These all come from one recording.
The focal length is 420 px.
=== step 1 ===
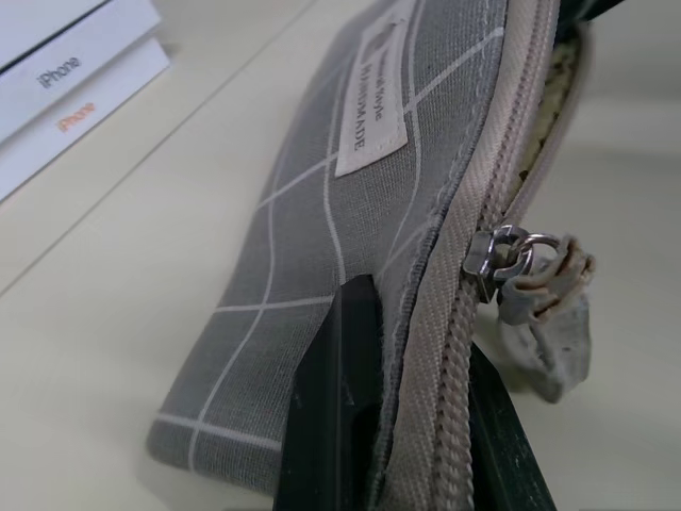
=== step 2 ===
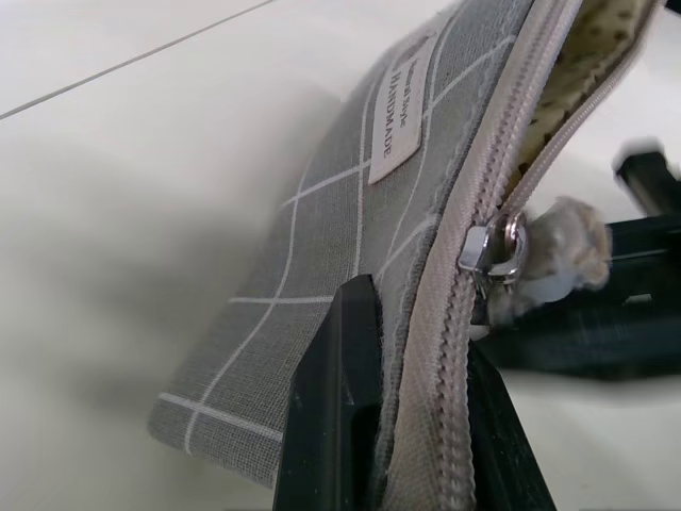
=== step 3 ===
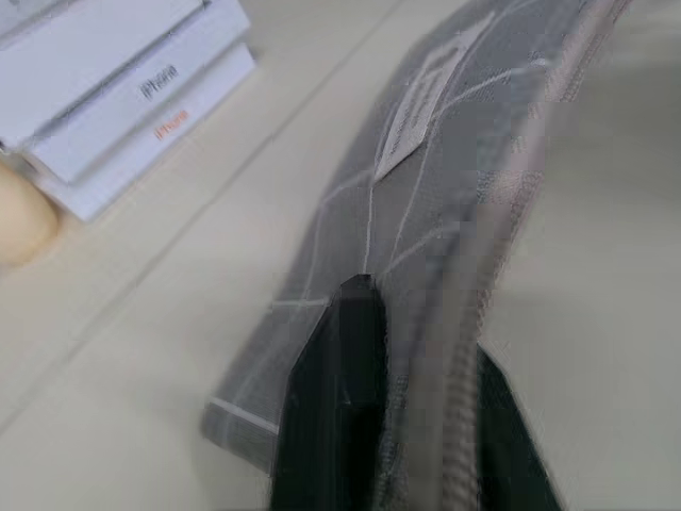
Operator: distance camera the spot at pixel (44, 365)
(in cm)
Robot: 21.3 cm
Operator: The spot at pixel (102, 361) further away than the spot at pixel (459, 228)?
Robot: yes
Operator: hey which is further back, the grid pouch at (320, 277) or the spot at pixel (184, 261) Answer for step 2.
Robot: the spot at pixel (184, 261)
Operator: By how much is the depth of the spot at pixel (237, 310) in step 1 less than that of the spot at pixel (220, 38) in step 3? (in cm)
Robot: 17.2 cm
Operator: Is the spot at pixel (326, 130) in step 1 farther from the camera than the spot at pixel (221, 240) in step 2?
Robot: no
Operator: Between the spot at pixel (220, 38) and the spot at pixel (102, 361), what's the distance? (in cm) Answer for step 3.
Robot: 24.1 cm
